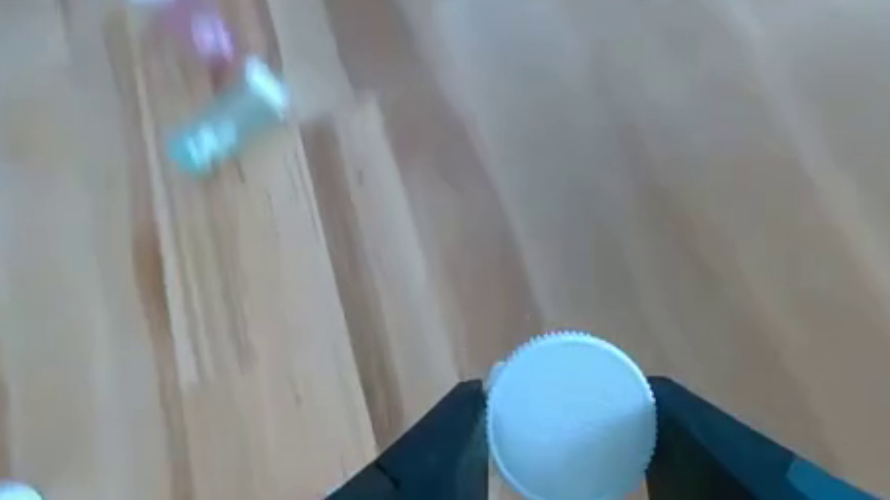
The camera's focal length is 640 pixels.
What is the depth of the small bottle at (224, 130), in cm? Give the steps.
Actual size ~ 7.1 cm
Edge pixels: (185, 170), (276, 78)
Size in pixels = sqrt((276 - 185)**2 + (170 - 78)**2) = 129 px
Depth = focal length * actual size / size in pixels = 640 * 7.1 / 129 = 35.2 cm
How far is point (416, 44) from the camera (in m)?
0.340
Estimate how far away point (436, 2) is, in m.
0.346
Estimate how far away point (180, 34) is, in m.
0.373
